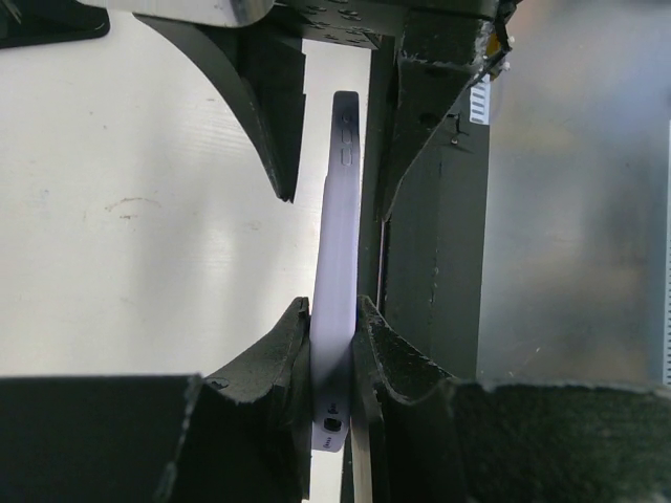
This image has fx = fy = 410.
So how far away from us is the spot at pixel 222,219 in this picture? Approx. 16.0 inches
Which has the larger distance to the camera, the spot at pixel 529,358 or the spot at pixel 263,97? The spot at pixel 529,358
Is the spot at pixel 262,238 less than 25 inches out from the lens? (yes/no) Yes
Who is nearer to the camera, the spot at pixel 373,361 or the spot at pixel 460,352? The spot at pixel 373,361
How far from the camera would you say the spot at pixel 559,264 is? Approx. 21.2 inches
